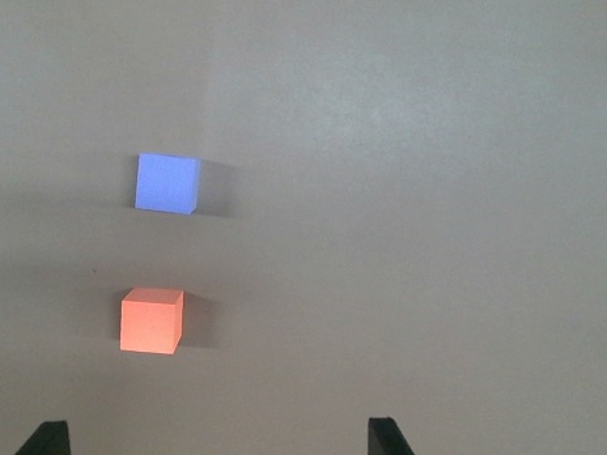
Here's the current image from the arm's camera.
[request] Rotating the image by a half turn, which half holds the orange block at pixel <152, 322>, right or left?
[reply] Right.
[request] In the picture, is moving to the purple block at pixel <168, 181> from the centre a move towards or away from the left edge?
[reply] Towards.
